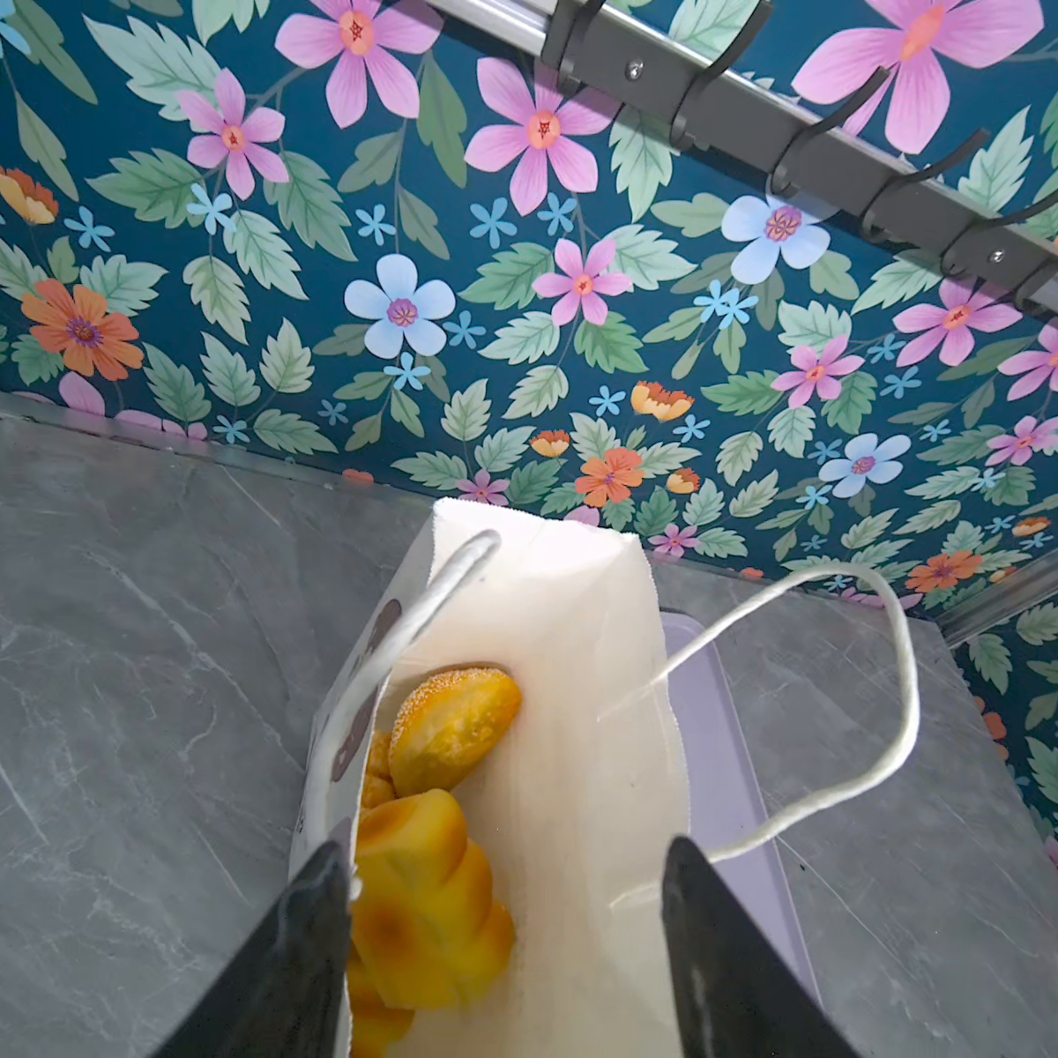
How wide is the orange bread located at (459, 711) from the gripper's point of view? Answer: 0.051 m
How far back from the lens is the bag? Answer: 0.308 m
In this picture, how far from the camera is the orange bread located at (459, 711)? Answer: 0.320 m
